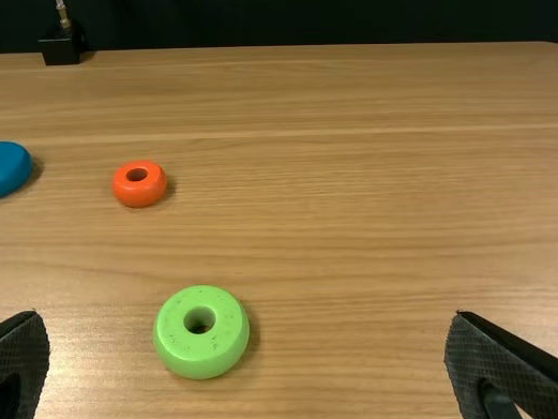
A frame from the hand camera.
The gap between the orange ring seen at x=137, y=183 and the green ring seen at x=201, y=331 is 4 in.
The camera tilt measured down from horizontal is 43 degrees.
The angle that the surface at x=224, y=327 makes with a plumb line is 90 degrees.
